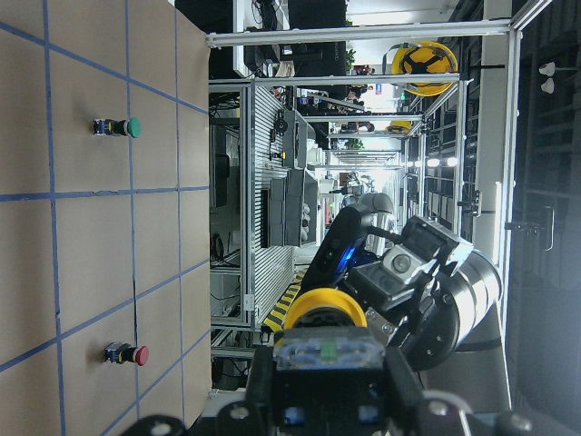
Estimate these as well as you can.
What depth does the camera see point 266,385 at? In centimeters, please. Somewhere near 12.8 cm.
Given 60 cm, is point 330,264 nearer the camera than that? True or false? true
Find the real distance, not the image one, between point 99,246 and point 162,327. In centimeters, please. Around 35.0 cm.
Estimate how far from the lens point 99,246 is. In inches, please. 32.0 in or so.
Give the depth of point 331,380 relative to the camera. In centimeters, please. The camera is 12.8 cm from point 331,380.
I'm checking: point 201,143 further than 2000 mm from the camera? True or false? false
